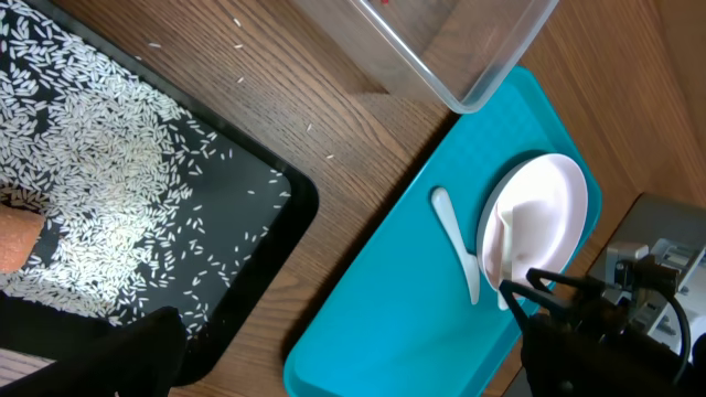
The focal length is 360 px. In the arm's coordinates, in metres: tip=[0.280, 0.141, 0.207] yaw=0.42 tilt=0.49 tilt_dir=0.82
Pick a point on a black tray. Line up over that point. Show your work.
Black tray: pixel (47, 332)
Where the gripper would land: (231, 175)
Offset right in the image ≈ -0.127 m
Offset up in the image ≈ -0.092 m
Image right, in the arm's axes = (cos(yaw), sin(yaw)) = (cos(0.42), sin(0.42)) = (0.913, 0.408)
Image up, in the arm's axes = (-sin(yaw), cos(yaw)) = (-0.408, 0.913)
Move = offset right × image right + offset up × image up = -0.127 × (0.913, 0.408) + (-0.092) × (-0.408, 0.913) = (-0.078, -0.136) m
Target = tip + move = (0.280, 0.141) + (-0.078, -0.136) = (0.202, 0.005) m
Length of the move = √((-0.078)² + (-0.136)²) = 0.157 m
Lined up to begin with (within 0.02 m)? 0.157 ≥ 0.02, so no
